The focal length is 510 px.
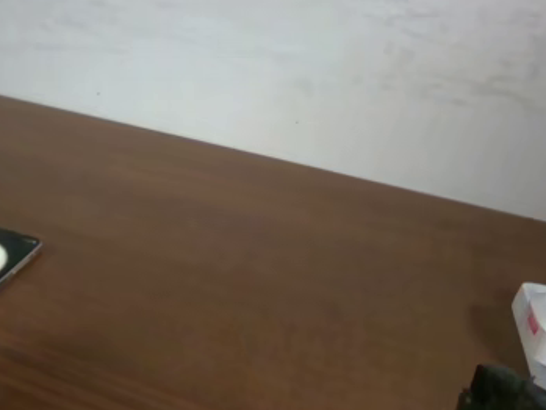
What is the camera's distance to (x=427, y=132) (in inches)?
23.40

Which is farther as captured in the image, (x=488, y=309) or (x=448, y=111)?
(x=448, y=111)

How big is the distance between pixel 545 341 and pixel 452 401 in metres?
0.070

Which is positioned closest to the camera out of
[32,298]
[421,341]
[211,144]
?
[32,298]

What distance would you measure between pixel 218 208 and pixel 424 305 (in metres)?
0.211

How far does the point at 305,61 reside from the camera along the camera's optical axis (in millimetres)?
585

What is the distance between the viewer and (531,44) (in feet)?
1.759

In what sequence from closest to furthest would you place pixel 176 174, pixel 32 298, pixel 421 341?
pixel 32 298 → pixel 421 341 → pixel 176 174

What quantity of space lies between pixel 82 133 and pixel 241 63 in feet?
0.705

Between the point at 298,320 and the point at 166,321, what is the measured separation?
0.098m

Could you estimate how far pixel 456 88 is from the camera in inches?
22.34

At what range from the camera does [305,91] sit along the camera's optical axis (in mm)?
600

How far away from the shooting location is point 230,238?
0.465m

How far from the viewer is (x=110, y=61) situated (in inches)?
24.80

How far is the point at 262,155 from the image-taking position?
2.109 ft

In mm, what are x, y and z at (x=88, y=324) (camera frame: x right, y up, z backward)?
(-126, -82, -338)

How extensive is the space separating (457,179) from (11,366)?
19.85 inches

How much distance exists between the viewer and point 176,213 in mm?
488

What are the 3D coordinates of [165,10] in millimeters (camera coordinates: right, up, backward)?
(-129, 231, -589)

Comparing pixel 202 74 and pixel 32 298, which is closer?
pixel 32 298

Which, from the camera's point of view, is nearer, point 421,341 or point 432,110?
point 421,341

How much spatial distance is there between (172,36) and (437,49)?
11.84 inches

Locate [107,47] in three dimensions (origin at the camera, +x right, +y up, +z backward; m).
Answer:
(-0.210, 0.199, -0.622)
